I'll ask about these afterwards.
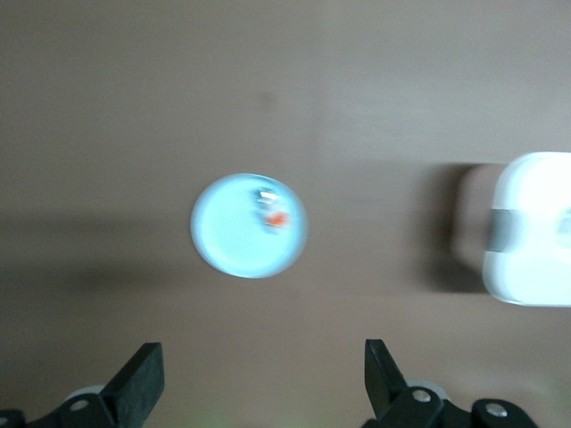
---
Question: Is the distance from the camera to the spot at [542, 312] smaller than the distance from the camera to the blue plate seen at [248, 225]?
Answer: nope

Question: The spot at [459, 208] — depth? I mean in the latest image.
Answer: 65.5 cm

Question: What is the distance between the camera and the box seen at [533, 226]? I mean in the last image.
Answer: 51.3 cm

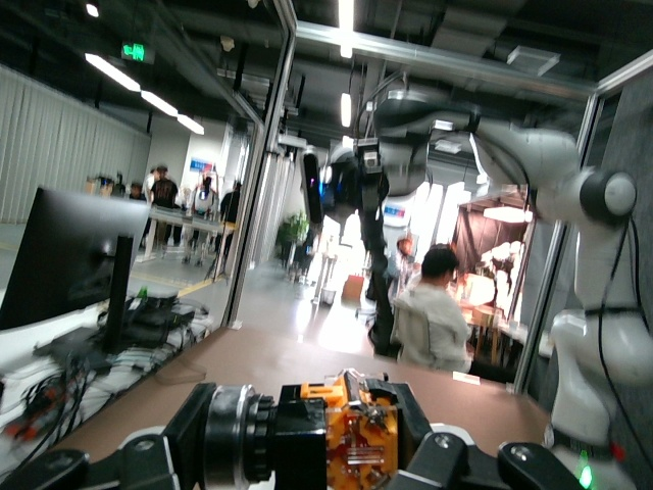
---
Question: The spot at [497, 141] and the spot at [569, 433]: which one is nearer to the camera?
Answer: the spot at [497, 141]

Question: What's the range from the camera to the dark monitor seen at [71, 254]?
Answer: 91.2 cm

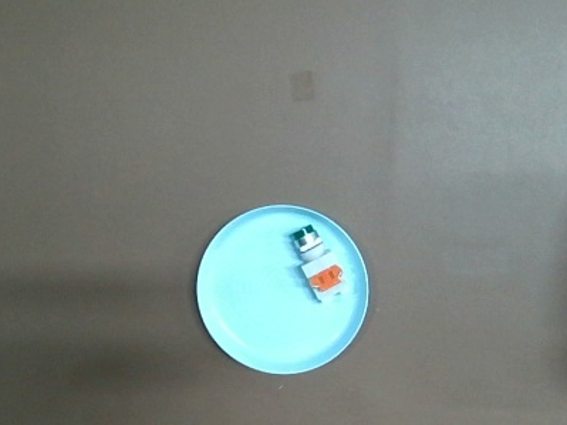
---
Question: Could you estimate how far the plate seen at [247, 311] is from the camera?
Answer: 59.5 cm

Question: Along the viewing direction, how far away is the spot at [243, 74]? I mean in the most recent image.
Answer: 58.2 cm

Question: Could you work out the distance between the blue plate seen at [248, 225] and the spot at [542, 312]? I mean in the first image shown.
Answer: 64.7 cm

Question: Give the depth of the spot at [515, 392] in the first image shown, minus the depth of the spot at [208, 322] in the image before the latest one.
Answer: -68.8 cm

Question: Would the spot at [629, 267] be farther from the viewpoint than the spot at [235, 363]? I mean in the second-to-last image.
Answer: nope

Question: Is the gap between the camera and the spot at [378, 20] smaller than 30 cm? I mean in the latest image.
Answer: nope

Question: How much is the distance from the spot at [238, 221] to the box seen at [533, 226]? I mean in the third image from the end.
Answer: 46.5 cm

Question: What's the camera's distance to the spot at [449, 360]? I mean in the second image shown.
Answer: 212.6 cm

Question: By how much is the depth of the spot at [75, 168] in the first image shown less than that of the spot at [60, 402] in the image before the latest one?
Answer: 17.9 cm

